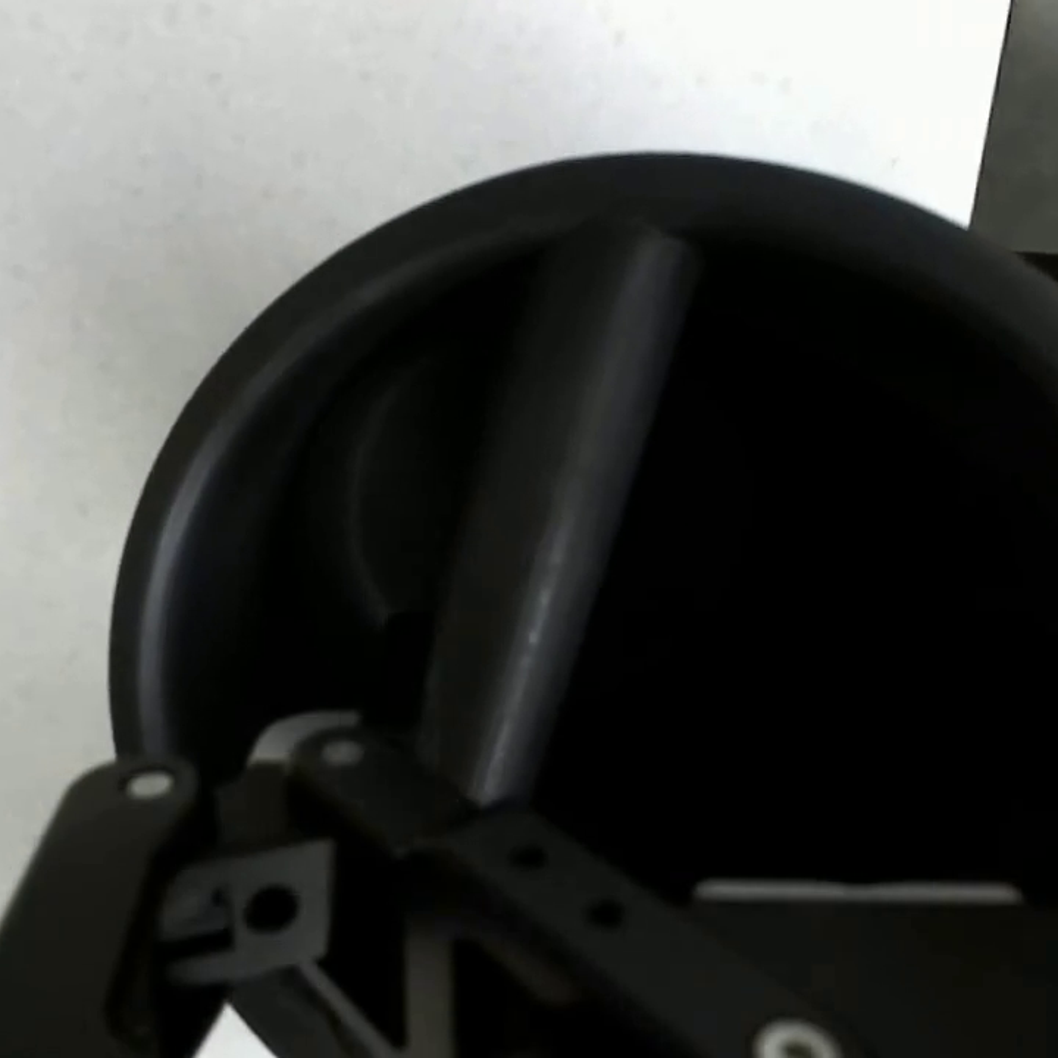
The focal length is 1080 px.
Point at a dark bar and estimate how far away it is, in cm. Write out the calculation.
Location: (560, 515)
Edges: (475, 487), (615, 531)
Size in pixels = sqrt((615 - 475)**2 + (531 - 487)**2) = 147 px
Actual size ~ 2.2 cm
Distance = focal length * actual size / size in pixels = 1080 * 2.2 / 147 = 16.2 cm
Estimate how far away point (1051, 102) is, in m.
1.178
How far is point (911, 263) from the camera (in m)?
0.144
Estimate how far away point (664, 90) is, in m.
0.287
